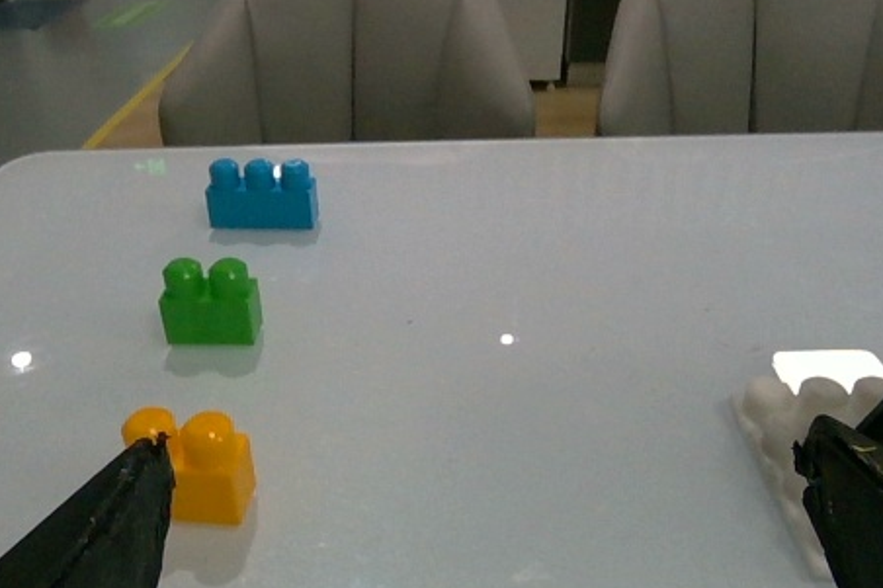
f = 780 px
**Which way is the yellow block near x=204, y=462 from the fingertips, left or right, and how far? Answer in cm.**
Left: 10.5 centimetres.

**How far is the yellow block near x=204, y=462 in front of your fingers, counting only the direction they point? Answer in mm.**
214 millimetres.

